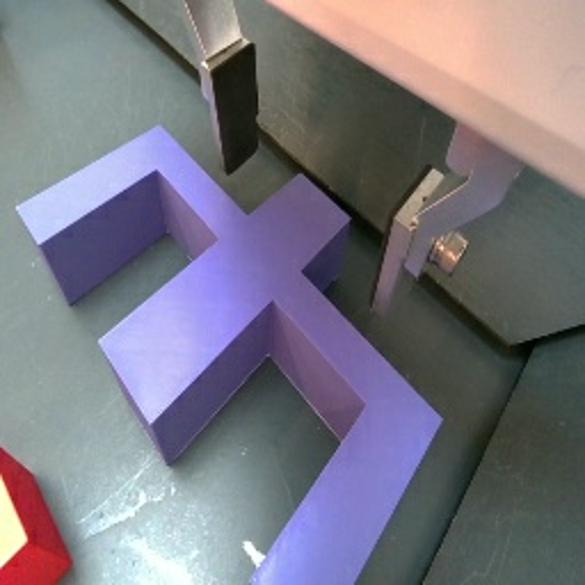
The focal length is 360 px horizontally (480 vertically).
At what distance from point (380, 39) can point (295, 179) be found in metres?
0.094

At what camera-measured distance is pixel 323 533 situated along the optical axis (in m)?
0.096

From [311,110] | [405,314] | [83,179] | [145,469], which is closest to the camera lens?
[145,469]

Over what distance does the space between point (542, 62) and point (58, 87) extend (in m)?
0.266

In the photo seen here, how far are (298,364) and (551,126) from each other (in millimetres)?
99

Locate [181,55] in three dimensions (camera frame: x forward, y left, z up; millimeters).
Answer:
(242, 71, 121)

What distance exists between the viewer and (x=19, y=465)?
0.377ft

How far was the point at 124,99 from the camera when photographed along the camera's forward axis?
0.229 meters

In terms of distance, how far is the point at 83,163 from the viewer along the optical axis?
19.9 centimetres

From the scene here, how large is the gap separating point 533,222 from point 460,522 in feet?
0.330

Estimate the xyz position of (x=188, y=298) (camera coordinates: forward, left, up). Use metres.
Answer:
(0.128, 0.035, -0.002)

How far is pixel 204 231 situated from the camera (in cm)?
14.9

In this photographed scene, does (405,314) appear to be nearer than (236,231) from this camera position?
No

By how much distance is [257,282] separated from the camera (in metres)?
0.134

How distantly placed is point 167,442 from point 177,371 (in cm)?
2.0

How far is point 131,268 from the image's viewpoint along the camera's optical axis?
0.169 meters

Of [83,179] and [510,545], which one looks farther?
[83,179]

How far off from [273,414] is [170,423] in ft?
0.140

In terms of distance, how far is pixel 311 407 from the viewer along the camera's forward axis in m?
0.145

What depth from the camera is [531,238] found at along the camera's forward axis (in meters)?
0.154

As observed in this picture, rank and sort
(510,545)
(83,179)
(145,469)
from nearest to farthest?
(510,545) < (145,469) < (83,179)

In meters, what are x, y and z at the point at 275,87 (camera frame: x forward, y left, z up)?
(0.209, 0.006, 0.090)

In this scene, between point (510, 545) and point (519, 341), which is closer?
point (510, 545)
